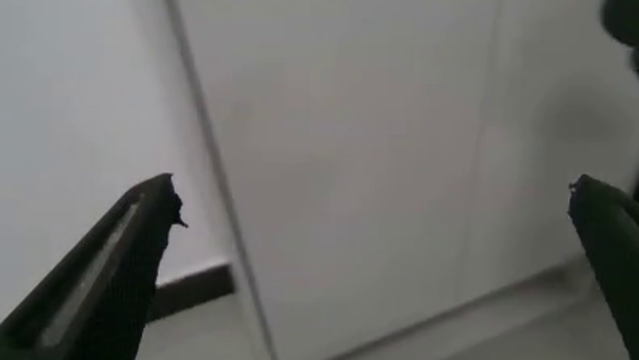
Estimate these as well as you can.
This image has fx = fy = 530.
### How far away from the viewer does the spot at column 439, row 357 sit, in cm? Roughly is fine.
about 66 centimeters

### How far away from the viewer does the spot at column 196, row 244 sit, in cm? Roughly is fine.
about 66 centimeters

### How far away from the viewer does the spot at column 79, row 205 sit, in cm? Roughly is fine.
about 57 centimeters

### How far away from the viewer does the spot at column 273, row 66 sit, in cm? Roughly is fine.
about 31 centimeters

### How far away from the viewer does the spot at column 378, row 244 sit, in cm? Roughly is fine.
about 46 centimeters

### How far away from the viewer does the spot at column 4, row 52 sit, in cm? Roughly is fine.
about 46 centimeters

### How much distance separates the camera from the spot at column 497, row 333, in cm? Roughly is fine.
about 68 centimeters

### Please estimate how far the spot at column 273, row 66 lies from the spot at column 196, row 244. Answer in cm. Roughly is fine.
about 40 centimeters

